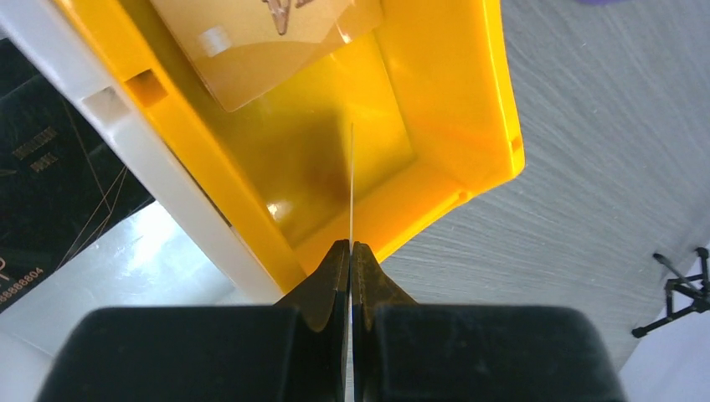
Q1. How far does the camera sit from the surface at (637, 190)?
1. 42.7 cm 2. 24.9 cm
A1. 1.

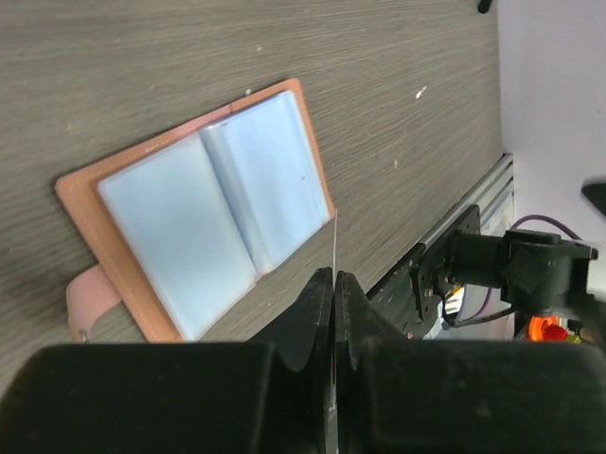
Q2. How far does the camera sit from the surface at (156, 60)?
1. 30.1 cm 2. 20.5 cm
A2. 2.

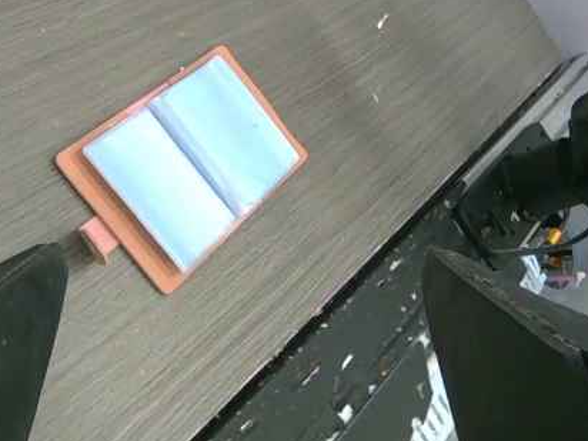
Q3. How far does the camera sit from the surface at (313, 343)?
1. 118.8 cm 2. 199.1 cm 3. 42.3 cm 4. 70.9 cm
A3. 3.

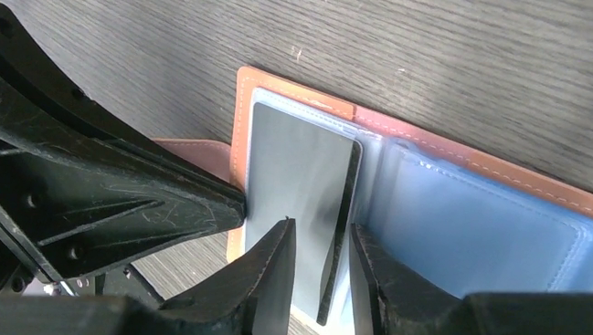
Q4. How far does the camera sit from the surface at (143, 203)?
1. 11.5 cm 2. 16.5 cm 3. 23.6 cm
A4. 2.

